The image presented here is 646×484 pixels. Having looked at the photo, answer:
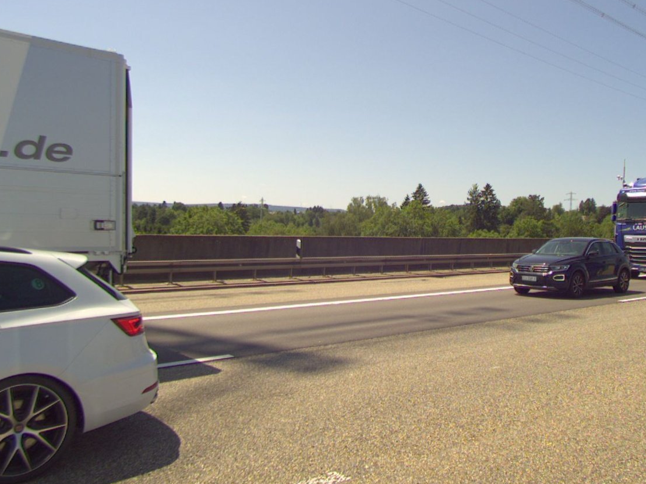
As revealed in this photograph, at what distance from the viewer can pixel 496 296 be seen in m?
14.2

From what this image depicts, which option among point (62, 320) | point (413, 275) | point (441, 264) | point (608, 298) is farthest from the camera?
point (441, 264)

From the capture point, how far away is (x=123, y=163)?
24.3ft

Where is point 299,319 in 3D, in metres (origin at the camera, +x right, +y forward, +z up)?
(-0.40, 10.41, -1.33)

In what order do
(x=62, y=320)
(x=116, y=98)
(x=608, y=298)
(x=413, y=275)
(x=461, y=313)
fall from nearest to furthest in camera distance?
(x=62, y=320) → (x=116, y=98) → (x=461, y=313) → (x=608, y=298) → (x=413, y=275)

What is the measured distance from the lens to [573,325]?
383 inches

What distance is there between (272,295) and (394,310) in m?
3.80

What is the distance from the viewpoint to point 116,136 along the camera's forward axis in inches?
288

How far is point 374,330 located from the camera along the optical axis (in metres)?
9.13

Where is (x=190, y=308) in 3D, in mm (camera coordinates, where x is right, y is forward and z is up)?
(-2673, 11995, -1301)

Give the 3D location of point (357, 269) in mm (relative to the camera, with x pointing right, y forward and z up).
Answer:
(1291, 21421, -987)

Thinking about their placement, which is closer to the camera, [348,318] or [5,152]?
[5,152]

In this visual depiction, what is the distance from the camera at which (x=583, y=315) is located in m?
11.0

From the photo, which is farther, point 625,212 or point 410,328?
point 625,212

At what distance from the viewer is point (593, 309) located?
461 inches

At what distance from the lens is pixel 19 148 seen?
6692mm

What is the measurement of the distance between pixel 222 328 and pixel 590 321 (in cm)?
640

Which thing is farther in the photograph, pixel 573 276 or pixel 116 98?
pixel 573 276

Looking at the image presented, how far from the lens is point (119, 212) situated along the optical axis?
734cm

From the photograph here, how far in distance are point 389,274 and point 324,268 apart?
8.23ft

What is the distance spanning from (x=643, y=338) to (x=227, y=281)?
448 inches

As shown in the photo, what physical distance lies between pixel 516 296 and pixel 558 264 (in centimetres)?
127

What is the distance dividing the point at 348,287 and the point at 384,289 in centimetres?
139
